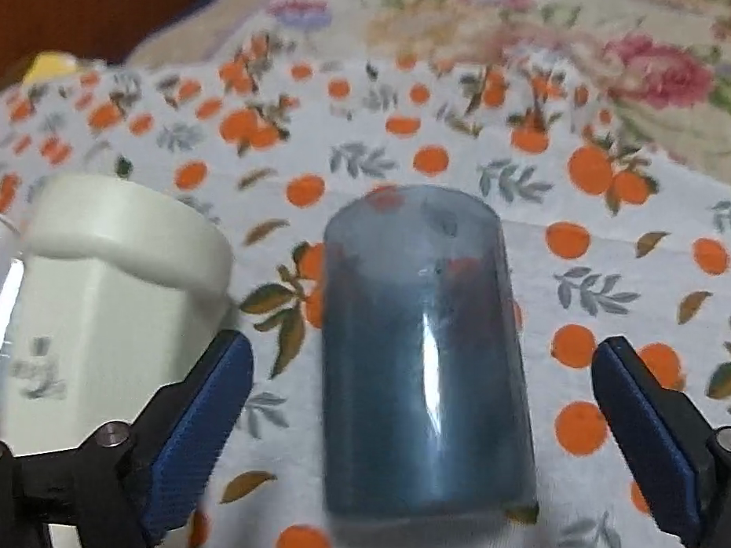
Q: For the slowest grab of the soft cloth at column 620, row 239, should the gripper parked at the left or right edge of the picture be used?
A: left
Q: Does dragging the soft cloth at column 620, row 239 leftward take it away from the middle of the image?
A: no
